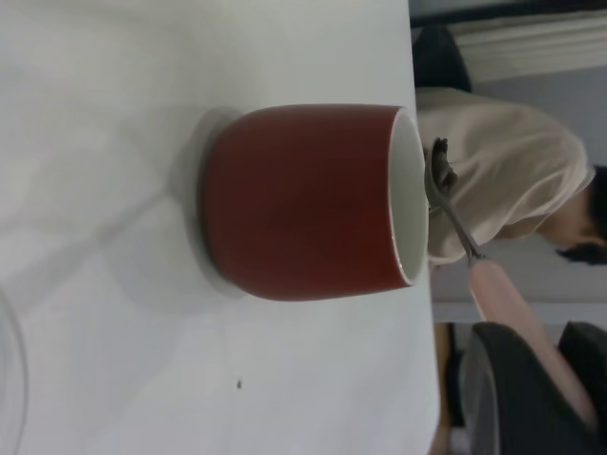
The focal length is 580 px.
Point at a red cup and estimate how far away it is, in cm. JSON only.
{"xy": [313, 206], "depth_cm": 23.5}
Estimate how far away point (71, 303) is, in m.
0.19
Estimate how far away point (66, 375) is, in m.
0.19
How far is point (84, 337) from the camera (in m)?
0.20
